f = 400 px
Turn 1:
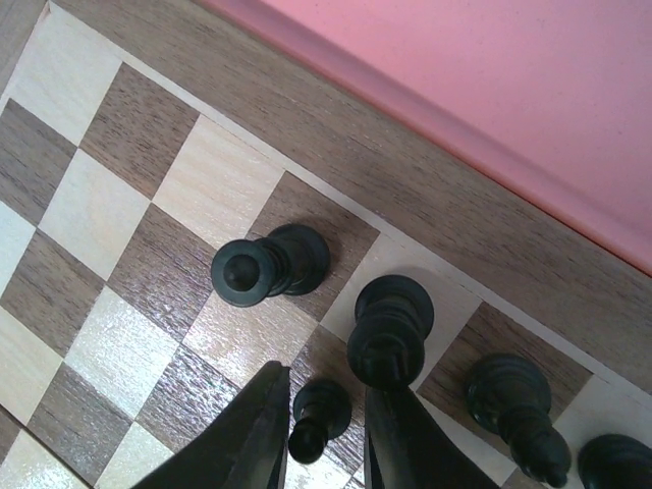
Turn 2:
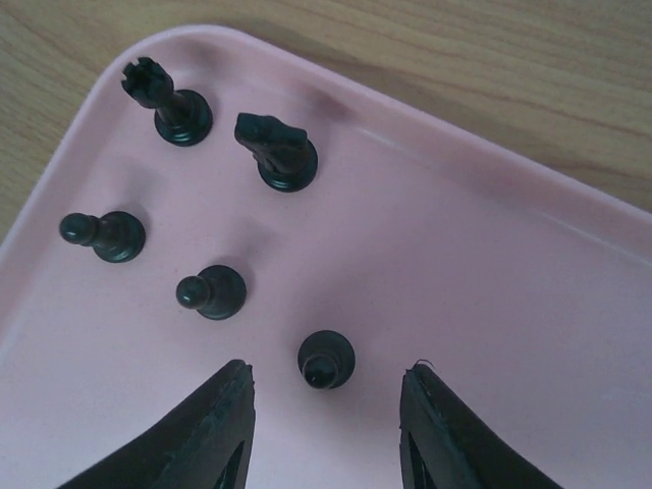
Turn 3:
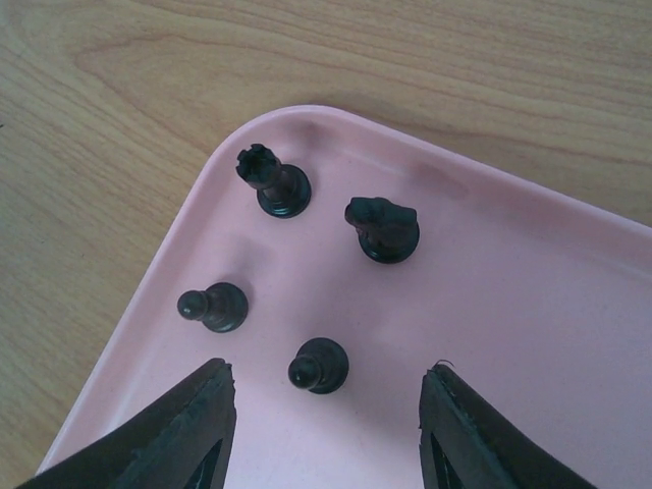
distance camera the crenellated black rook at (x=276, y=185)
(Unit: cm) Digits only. 11.4
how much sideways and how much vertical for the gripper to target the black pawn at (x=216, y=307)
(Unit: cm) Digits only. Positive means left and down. [3.3, -0.5]
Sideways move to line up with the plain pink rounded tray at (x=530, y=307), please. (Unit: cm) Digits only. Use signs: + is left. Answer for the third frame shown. -5.4
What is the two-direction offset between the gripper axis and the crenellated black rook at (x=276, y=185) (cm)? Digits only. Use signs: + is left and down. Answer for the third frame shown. [1.6, -3.7]
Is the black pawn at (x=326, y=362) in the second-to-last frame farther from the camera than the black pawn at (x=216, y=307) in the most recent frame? no
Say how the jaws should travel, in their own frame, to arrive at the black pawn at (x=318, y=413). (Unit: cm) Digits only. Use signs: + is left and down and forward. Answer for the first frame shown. [0.3, 0.8, -0.1]
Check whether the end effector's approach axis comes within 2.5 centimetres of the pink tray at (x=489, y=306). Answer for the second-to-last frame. no
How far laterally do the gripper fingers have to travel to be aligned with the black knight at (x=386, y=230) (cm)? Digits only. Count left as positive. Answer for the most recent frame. -1.3
